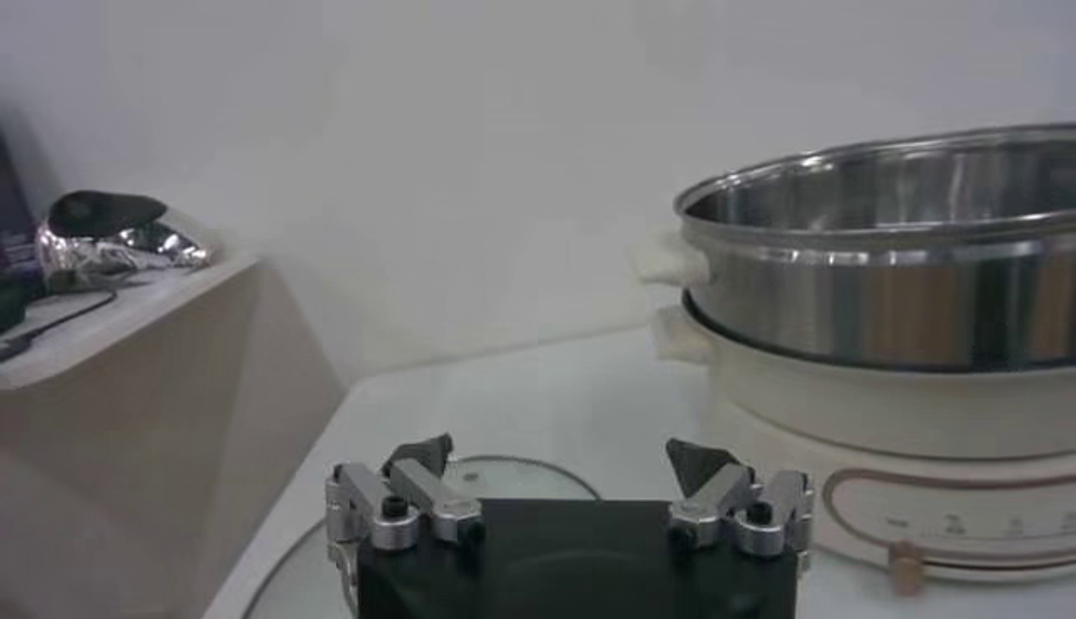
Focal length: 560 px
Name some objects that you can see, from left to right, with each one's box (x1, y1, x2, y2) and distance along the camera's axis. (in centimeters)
glass lid: [244, 456, 600, 619]; 43.3 cm
white electric cooker: [652, 306, 1076, 590]; 28.7 cm
stainless steel steamer pot: [676, 124, 1076, 372]; 23.8 cm

